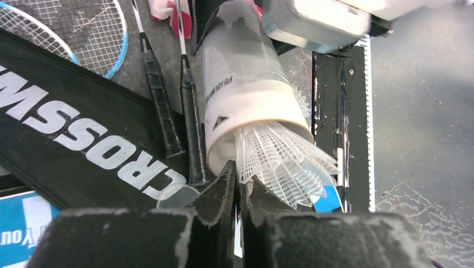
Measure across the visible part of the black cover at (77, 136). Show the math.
Real size ≈ 17.9 cm
Endpoints: (47, 200), (105, 78)
Apparent size = √((105 − 47)² + (200 − 78)²) = 135 px
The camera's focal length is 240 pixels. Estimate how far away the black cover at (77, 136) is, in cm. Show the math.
Distance from the camera = focal length × real size / apparent size = 240 × 17.9 / 135 = 31.8 cm
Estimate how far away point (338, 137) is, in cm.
45.6
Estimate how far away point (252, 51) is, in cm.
17.0
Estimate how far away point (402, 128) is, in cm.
49.3
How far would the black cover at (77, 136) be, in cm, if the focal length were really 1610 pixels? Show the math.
Distance from the camera = focal length × real size / apparent size = 1610 × 17.9 / 135 = 213.5 cm
